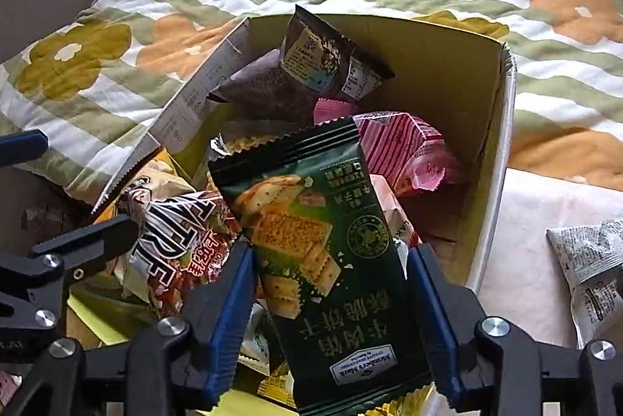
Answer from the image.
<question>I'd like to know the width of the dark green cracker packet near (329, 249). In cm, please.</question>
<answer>Best guess: 4.6 cm.</answer>
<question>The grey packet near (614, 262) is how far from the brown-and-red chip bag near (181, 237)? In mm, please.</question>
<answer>Roughly 318 mm.</answer>
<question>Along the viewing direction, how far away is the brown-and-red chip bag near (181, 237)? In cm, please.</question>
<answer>That's 19.2 cm.</answer>
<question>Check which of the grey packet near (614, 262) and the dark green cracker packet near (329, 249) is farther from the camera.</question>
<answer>The grey packet sits farther back.</answer>
